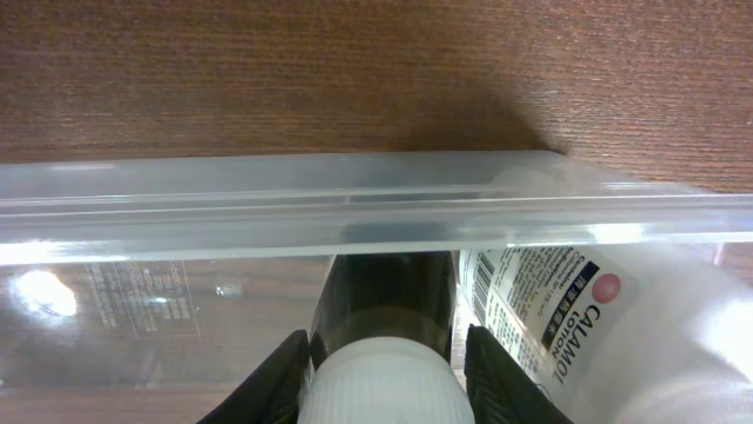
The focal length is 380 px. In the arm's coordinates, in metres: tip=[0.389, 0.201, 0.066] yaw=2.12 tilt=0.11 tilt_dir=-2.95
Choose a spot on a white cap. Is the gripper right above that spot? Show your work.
White cap: pixel (385, 382)
Spot straight below the gripper: (367, 235)
Offset right in the picture ≈ 0.001 m
Offset up in the picture ≈ 0.013 m (as if seen from straight overhead; perspective puts the point's pixel below the landing spot)
Picture right, in the arm's axes = (cos(yaw), sin(yaw)) = (cos(2.12), sin(2.12)) = (-0.522, 0.853)
Picture up, in the arm's axes = (-sin(yaw), cos(yaw)) = (-0.853, -0.522)
Move = offset right × picture right + offset up × picture up = 0.001 × (-0.522, 0.853) + 0.013 × (-0.853, -0.522) = (-0.012, -0.006) m
Target = tip + move = (0.389, 0.201) + (-0.012, -0.006) = (0.377, 0.195) m
Distance to move = √((-0.012)² + (-0.006)²) = 0.013 m
Lined up (within 0.02 m)? 0.013 < 0.02, so yes
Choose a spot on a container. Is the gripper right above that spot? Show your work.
Container: pixel (202, 307)
Spot straight below the gripper: (367, 235)
Offset right in the picture ≈ -0.076 m
Offset up in the picture ≈ -0.037 m
Picture right, in the arm's axes = (cos(yaw), sin(yaw)) = (cos(2.12), sin(2.12)) = (-0.522, 0.853)
Picture up, in the arm's axes = (-sin(yaw), cos(yaw)) = (-0.853, -0.522)
Move = offset right × picture right + offset up × picture up = -0.076 × (-0.522, 0.853) + (-0.037) × (-0.853, -0.522) = (0.071, -0.046) m
Target = tip + move = (0.389, 0.201) + (0.071, -0.046) = (0.460, 0.155) m
Distance to move = √(0.071² + (-0.046)²) = 0.085 m
Lined up (within 0.02 m)? 0.085 ≥ 0.02, so no
